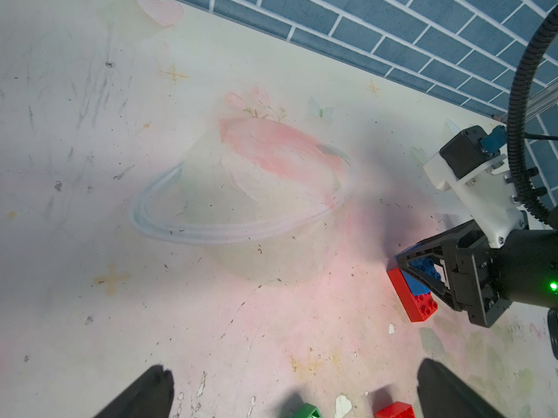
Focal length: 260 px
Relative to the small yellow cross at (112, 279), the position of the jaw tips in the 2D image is lower.
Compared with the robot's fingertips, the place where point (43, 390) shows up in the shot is lower.
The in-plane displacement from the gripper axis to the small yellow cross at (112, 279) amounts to 0.143 m left and 0.044 m down.
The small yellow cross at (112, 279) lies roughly 0.180 m from the fingertips.
